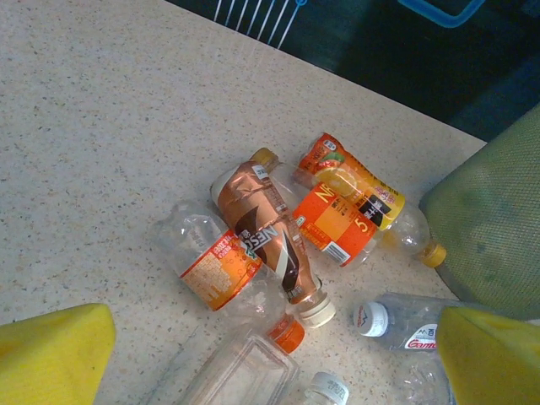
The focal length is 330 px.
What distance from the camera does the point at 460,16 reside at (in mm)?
490

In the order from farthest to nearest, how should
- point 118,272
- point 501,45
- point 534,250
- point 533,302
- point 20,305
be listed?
point 501,45
point 533,302
point 534,250
point 118,272
point 20,305

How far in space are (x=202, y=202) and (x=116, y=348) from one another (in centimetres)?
15.2

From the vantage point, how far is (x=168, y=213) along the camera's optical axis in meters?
0.321

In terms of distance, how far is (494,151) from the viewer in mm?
376

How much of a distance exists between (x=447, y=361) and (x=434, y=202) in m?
0.395

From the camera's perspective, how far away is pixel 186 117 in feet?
1.286

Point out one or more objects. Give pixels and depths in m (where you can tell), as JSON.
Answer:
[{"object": "brown bottle", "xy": [270, 227], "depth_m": 0.292}, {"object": "orange cap", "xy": [288, 334], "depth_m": 0.274}, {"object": "orange bottle", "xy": [354, 206]}]

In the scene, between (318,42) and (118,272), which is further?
(318,42)

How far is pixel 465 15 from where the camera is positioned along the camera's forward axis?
0.488 meters

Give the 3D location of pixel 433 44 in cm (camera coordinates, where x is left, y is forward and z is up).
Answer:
(-26.4, 52.6, 25.5)

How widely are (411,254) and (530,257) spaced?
0.114 metres

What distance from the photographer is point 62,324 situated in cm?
7.6

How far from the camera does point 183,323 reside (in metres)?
0.275

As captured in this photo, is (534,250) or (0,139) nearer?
(0,139)

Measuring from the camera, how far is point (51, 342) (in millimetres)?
69

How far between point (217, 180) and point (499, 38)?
1.701ft

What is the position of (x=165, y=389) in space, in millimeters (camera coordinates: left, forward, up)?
(79, 246, -142)
